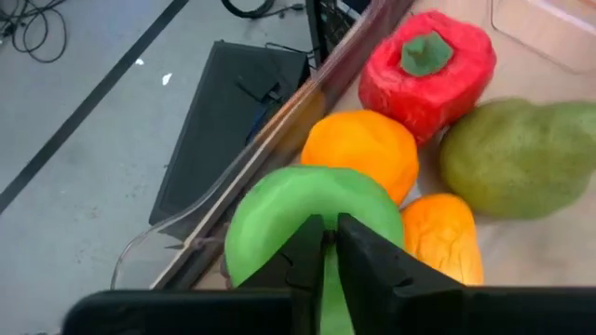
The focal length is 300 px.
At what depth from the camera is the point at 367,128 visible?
174mm

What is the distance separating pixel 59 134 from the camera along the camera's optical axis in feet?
4.29

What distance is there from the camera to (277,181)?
4.60 inches

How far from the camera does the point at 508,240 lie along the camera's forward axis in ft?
0.69

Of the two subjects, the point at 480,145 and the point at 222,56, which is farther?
the point at 222,56

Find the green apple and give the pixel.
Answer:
(303, 213)

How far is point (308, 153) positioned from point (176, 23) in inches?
57.50

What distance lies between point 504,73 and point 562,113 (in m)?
0.11

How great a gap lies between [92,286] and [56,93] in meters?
0.89

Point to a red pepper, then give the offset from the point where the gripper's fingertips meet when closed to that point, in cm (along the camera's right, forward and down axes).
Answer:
(427, 69), offset (6.0, 5.5, -7.5)

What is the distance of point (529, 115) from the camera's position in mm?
157

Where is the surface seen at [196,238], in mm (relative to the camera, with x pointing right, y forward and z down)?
(-76, 219, 49)

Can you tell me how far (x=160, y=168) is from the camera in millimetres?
1202

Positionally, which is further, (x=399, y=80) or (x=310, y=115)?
(x=310, y=115)

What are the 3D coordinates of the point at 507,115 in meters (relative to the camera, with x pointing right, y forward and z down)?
(0.115, 0.166, -0.031)

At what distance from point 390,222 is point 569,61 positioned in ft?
0.79

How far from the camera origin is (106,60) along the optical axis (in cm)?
136.6

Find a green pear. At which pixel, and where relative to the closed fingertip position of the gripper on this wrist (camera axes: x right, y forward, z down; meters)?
[521, 159], offset (0.108, 0.050, -0.025)

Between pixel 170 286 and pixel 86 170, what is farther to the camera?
pixel 86 170

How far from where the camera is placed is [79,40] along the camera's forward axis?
141.4 cm
